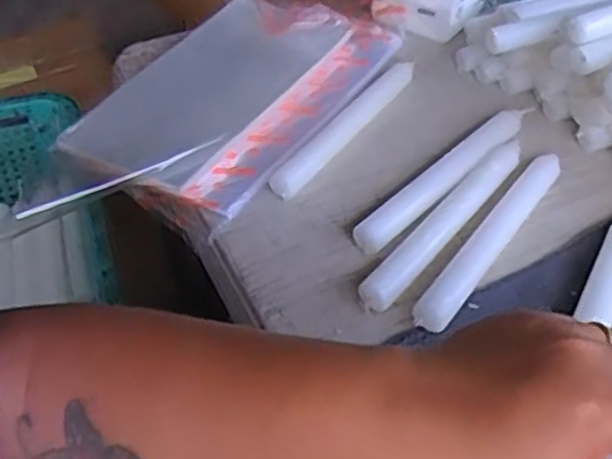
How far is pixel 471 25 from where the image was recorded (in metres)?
0.71

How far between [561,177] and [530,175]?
33 millimetres

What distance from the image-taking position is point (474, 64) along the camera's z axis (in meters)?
0.66

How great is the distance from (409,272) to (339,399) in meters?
0.20

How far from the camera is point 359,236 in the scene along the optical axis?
0.50 m

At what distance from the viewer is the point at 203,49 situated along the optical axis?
2.113ft

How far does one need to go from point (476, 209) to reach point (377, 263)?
9.0cm

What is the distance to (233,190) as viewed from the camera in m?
0.55

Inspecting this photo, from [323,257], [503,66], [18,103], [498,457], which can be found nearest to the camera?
[498,457]

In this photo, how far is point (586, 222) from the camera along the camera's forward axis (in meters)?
0.53

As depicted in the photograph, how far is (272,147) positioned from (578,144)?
25.1 centimetres

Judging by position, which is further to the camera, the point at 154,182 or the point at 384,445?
the point at 154,182

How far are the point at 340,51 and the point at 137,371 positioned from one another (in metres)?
0.42

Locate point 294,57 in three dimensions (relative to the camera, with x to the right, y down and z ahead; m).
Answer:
(-0.010, -0.153, 0.636)

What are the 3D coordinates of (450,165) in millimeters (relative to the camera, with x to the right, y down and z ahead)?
(109, -49, 548)

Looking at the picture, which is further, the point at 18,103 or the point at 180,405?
the point at 18,103

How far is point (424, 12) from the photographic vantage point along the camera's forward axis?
69.5 cm

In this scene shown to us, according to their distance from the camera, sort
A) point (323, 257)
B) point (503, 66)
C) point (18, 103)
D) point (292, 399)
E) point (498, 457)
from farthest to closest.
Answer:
point (18, 103) → point (503, 66) → point (323, 257) → point (292, 399) → point (498, 457)

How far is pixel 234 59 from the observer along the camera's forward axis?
2.081 ft

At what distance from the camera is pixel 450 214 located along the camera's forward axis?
1.676ft

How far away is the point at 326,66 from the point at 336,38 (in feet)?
0.12

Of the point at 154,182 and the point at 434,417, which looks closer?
the point at 434,417

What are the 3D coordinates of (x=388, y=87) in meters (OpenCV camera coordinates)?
(0.073, -0.126, 0.629)
